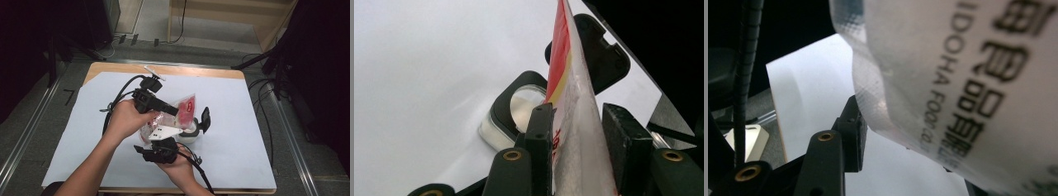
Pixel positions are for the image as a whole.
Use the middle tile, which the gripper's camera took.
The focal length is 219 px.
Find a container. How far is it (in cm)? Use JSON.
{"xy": [514, 105], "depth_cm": 21.8}
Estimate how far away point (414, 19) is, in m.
0.27
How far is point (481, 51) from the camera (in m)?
0.30
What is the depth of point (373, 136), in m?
0.22
